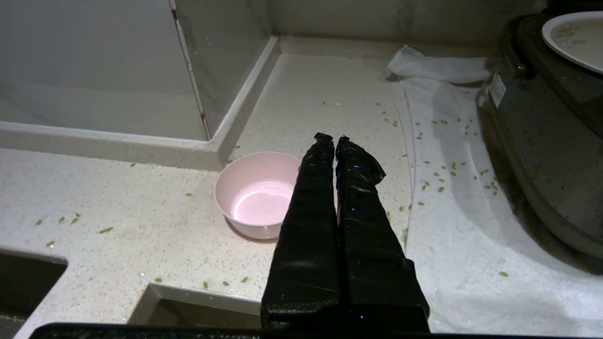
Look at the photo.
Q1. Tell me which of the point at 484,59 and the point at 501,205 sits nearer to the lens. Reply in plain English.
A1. That's the point at 501,205.

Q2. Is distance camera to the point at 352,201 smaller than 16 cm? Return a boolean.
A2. true

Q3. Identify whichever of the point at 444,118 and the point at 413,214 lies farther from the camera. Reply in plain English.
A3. The point at 444,118 is deeper.

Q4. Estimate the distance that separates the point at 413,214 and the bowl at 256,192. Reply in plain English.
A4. Close to 21.1 cm.

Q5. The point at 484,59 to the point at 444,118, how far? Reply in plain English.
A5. Around 24.2 cm.

